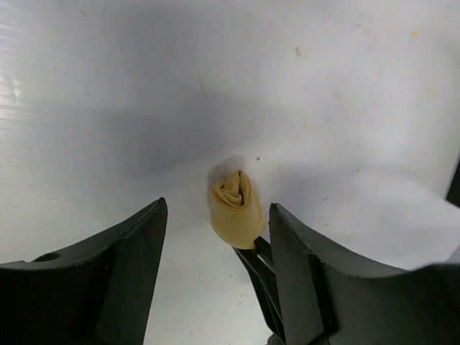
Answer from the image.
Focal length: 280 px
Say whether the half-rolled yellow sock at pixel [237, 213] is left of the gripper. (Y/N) N
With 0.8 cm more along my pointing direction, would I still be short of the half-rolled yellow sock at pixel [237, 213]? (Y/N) Y
